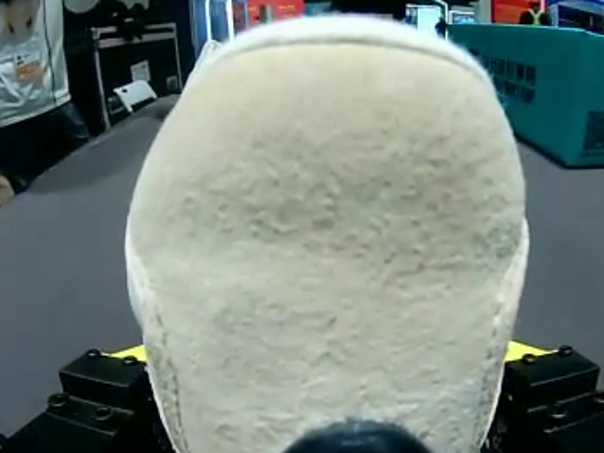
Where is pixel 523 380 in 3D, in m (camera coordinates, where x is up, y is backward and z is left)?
(-0.037, -0.069, -0.050)

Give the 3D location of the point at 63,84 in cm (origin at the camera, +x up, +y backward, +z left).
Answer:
(48.5, -105.0, 86.6)

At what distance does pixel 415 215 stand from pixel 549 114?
0.376 m

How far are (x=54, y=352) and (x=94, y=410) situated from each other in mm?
116

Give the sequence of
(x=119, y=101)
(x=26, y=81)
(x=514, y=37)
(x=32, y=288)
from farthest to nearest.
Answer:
(x=119, y=101), (x=26, y=81), (x=514, y=37), (x=32, y=288)

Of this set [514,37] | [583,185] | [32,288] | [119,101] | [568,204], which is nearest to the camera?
[32,288]

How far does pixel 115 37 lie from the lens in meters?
1.700

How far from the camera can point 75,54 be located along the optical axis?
4.924ft

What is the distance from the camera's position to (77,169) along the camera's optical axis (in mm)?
397

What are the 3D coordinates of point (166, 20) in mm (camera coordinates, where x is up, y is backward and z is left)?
(1417, -2172, 981)

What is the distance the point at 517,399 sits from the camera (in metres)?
0.069

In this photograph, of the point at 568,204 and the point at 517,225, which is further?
the point at 568,204

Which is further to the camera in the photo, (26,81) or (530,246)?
(26,81)

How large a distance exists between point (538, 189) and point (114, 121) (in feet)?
6.620

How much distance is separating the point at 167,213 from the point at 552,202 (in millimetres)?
284

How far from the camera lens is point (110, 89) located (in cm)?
174.5

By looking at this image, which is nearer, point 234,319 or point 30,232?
point 234,319

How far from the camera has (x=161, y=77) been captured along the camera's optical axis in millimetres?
2232

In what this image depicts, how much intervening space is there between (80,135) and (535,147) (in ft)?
4.421

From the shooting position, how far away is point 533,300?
0.516ft

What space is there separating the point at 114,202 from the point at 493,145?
32.0 cm

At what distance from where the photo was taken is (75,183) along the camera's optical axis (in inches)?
14.05

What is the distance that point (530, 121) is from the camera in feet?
1.168
